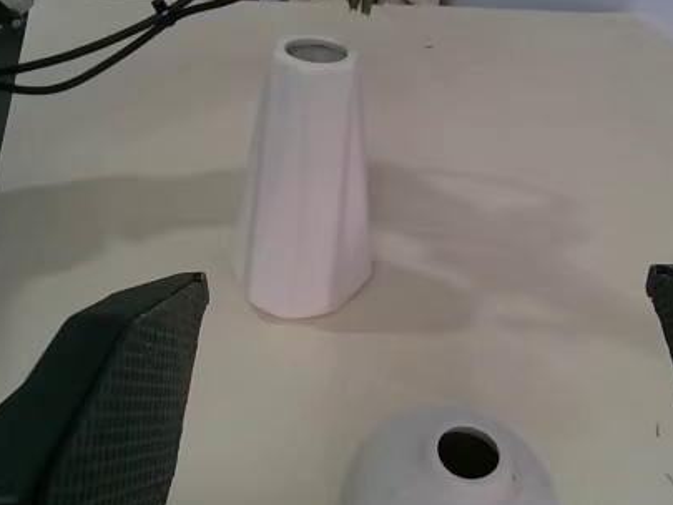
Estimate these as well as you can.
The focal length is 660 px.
more remote of pixel (284, 196) and pixel (489, 289):
pixel (489, 289)
depth diff pixel (514, 362) - pixel (349, 63):
5.5 cm
distance camera to pixel (534, 356):
34.8 cm
depth margin pixel (519, 261) over pixel (341, 269):
6.4 cm
est. distance pixel (519, 261) to pixel (489, 289):
3.7 cm
